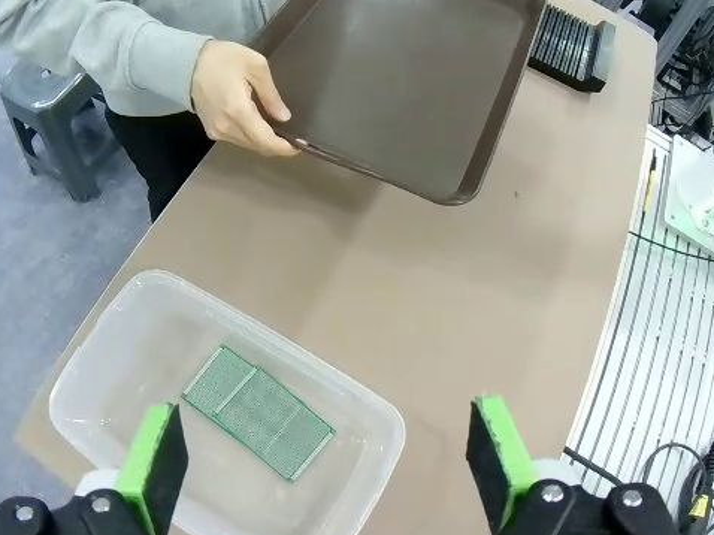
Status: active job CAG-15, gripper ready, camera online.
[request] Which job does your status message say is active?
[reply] The active job is CAG-15.
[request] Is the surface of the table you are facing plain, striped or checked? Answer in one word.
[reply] Plain
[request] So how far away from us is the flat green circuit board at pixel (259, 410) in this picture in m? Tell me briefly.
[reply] 0.587 meters from the camera.
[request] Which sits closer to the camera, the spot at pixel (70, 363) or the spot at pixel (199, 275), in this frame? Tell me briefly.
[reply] I'd say the spot at pixel (70, 363).
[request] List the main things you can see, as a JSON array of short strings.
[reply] ["brown tray", "translucent plastic bin", "green perforated board", "black brush-like object", "person's hand", "table", "stool", "gripper jaws", "cables"]
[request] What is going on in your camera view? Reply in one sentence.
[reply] A person in a pale sweatshirt holds a dark tray over a tan table, while a translucent bin with a flat green piece in it sits near the two gripper jaws.
